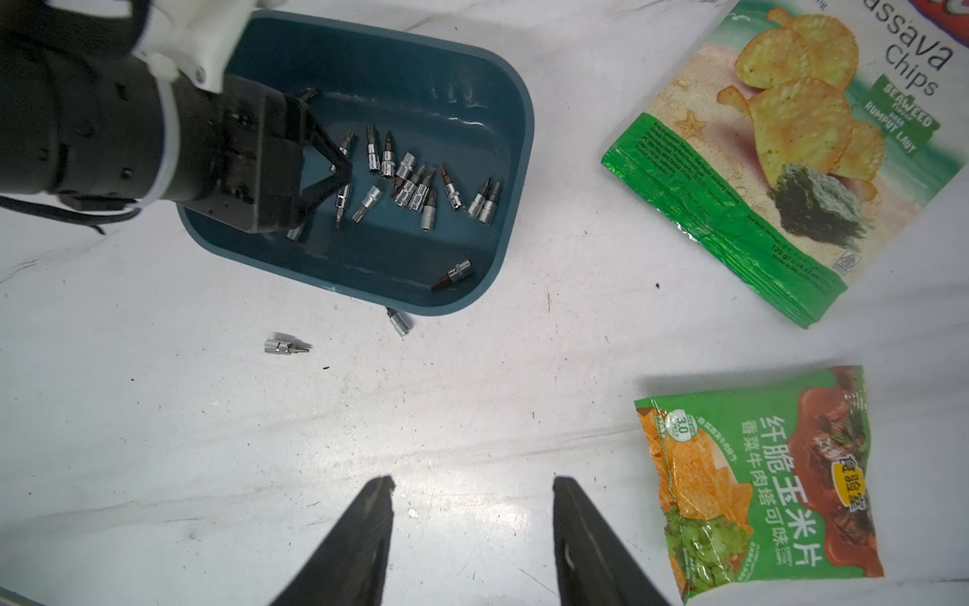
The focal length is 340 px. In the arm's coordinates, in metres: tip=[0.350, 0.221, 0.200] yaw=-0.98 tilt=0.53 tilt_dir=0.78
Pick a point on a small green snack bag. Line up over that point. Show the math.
Small green snack bag: at (758, 455)
Spot straight below the gripper: (500, 384)
Offset right in the picture ≈ 0.178 m
Offset up in the picture ≈ -0.038 m
Picture right, in the arm's axes = (cos(yaw), sin(yaw)) = (cos(-0.98), sin(-0.98)) = (0.557, -0.830)
Picture up, in the arm's axes = (-sin(yaw), cos(yaw)) = (0.830, 0.557)
Move = offset right · picture right + offset up · picture up = 0.178 · (0.557, -0.830) + (-0.038) · (0.830, 0.557) = (0.068, -0.169) m
Goal = tip + move = (0.350, 0.221) + (0.068, -0.169) = (0.418, 0.052) m
Distance to move = √(0.068² + (-0.169)²) = 0.182 m
Lined up before the move (within 0.02 m)? 0.182 ≥ 0.02, so no
